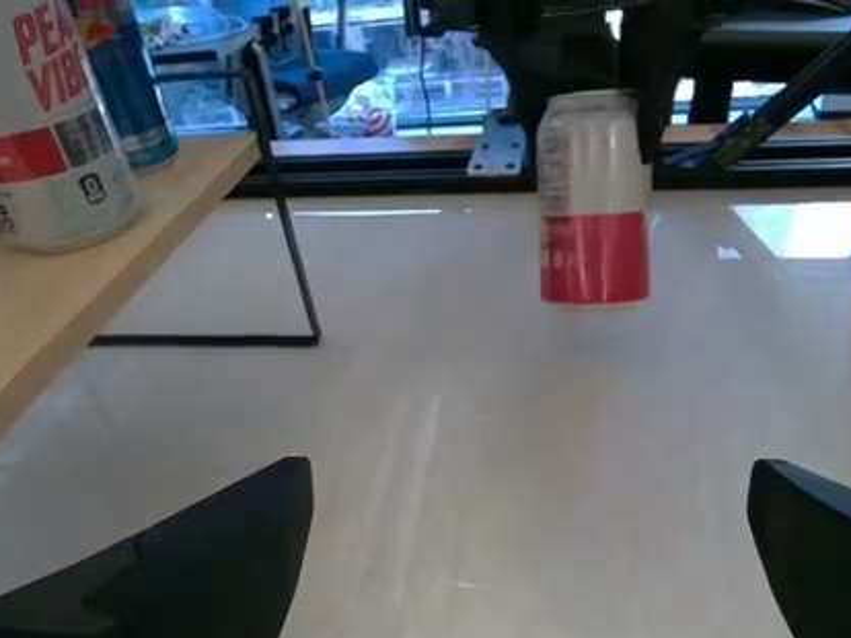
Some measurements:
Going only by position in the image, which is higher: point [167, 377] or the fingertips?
Point [167, 377].
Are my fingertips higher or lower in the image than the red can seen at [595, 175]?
Lower.
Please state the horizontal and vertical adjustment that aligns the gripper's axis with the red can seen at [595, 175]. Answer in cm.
6.6 cm right / 3.5 cm up.
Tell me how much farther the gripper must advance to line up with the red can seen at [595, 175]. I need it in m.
Around 0.267 m.
